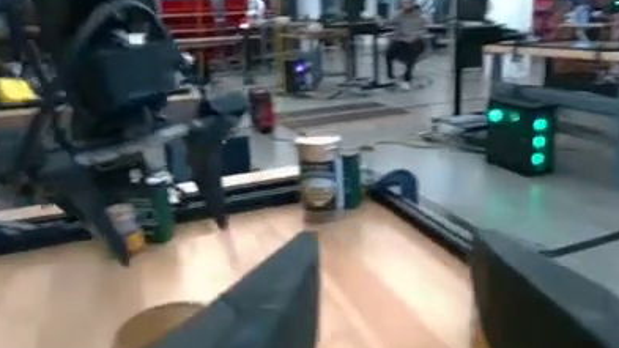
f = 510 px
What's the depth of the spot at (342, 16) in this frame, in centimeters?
538.6 cm
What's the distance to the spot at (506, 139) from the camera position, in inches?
140.6 in
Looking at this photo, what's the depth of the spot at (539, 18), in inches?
166.9 in
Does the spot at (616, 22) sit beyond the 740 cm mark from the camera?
no
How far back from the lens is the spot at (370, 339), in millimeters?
442 mm
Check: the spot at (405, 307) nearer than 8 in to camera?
no
